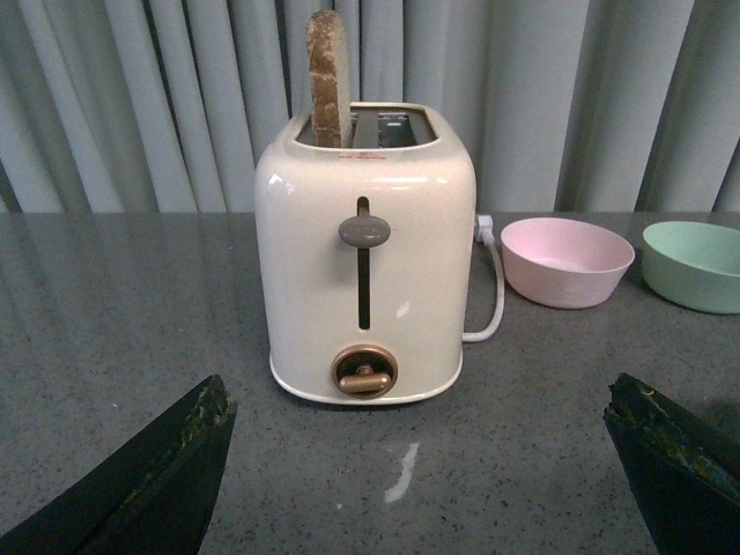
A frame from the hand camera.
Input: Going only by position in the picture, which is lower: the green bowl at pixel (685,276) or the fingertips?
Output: The fingertips
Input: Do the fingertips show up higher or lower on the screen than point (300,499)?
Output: Higher
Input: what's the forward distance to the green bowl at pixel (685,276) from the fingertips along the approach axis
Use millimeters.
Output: 267mm
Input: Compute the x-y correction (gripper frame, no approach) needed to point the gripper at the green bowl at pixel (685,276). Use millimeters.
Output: Right 263mm; down 122mm
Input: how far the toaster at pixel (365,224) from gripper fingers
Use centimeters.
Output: 11.9cm
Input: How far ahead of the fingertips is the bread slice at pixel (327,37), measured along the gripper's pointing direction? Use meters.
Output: 0.235m
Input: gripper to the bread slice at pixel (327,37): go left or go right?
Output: Left
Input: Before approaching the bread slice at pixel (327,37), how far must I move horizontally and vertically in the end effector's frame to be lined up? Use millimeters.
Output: Left 34mm; up 60mm
